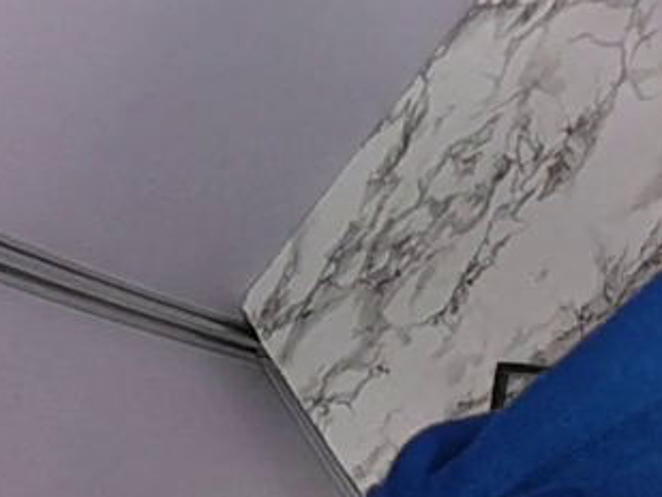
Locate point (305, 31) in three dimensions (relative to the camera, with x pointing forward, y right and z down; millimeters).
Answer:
(650, -25, -199)

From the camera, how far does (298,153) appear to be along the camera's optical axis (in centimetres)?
73.4

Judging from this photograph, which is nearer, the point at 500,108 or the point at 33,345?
the point at 33,345

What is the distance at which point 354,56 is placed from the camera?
69.5 centimetres

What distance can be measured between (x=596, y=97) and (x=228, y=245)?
397mm

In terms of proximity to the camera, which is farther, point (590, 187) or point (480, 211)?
point (480, 211)

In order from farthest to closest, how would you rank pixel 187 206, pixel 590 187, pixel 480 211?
pixel 187 206
pixel 480 211
pixel 590 187

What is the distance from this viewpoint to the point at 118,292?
0.708 m

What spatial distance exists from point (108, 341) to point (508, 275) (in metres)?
0.370

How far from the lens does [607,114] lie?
22.84 inches

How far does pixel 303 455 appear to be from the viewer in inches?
28.29

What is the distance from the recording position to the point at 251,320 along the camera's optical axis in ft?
2.610

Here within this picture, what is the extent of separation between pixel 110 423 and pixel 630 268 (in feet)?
1.413

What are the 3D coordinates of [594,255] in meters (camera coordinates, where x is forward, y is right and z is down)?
(0.554, 0.208, 0.009)

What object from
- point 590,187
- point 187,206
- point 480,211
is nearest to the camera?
point 590,187

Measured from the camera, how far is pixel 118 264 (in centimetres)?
70.8

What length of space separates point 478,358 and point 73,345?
35.3cm

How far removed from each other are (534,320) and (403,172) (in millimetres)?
215

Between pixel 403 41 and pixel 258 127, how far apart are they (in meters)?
0.171

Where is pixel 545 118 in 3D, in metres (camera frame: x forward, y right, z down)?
(0.620, 0.190, -0.113)

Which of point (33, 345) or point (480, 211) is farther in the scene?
point (480, 211)

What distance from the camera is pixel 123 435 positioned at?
568 mm

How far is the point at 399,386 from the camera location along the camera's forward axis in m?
0.644
